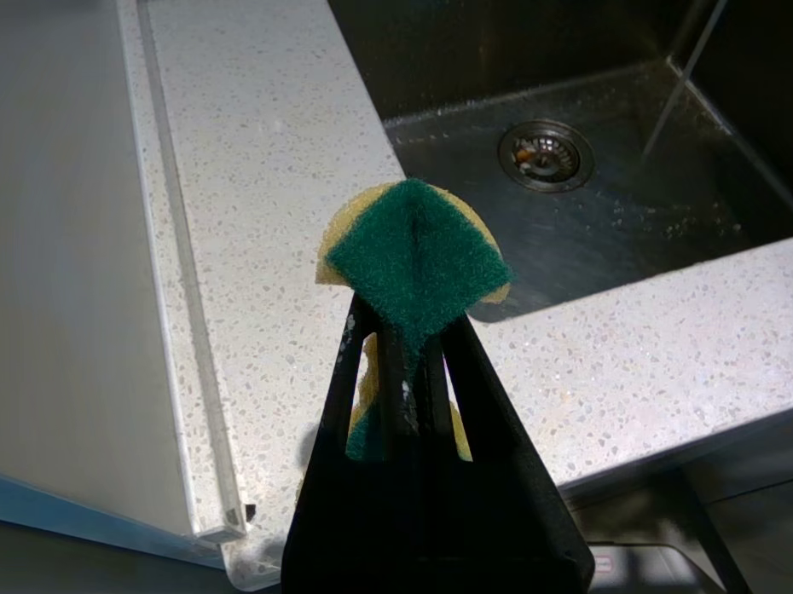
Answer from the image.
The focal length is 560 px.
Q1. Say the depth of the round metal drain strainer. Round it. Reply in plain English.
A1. That's 70 centimeters.

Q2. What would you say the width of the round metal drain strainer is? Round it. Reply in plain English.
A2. roughly 12 centimeters

